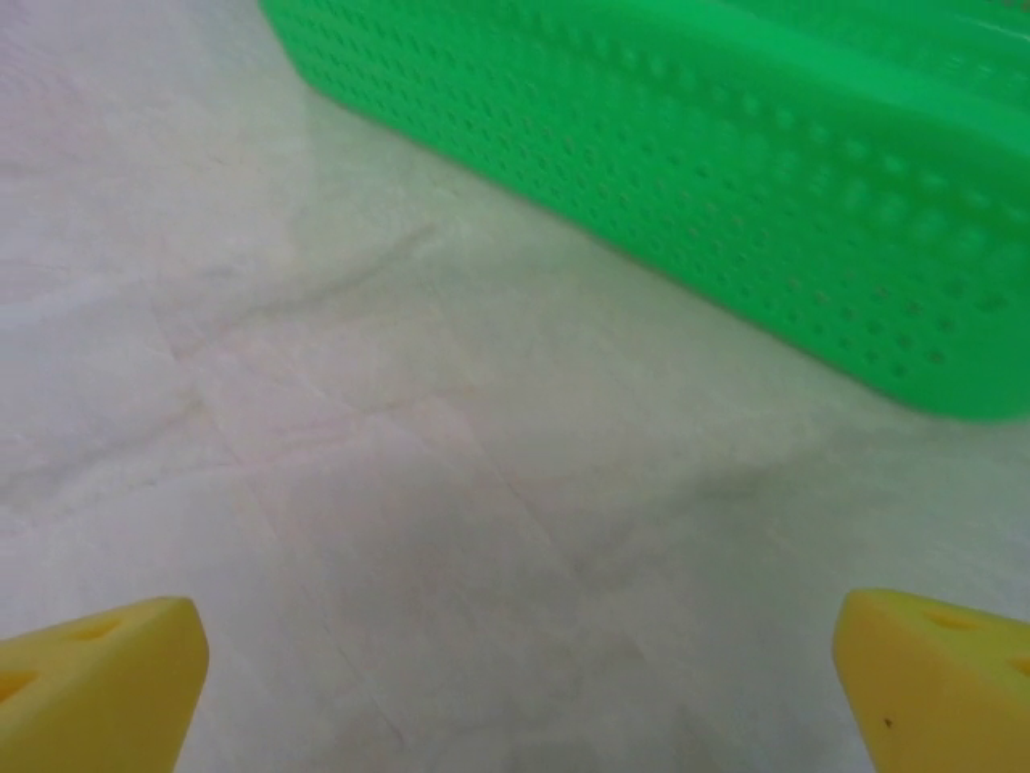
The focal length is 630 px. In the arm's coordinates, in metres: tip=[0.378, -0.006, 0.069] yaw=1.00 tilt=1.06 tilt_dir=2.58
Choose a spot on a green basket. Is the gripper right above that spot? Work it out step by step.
Green basket: pixel (810, 160)
Going straight down, the gripper lands at: (520, 694)
Gap right in the picture ≈ 0.061 m
Gap up in the picture ≈ 0.085 m
Picture right, in the arm's axes = (cos(yaw), sin(yaw)) = (cos(1.00), sin(1.00)) = (0.540, 0.841)
Picture up, in the arm's axes = (-sin(yaw), cos(yaw)) = (-0.841, 0.540)
Move = gap right × picture right + gap up × picture up = 0.061 × (0.540, 0.841) + 0.085 × (-0.841, 0.540) = (-0.039, 0.097) m
New position = tip + move = (0.378, -0.006) + (-0.039, 0.097) = (0.339, 0.091) m
Length of the move = √((-0.039)² + 0.097²) = 0.105 m
Lined up (within 0.02 m)? 0.105 ≥ 0.02, so no
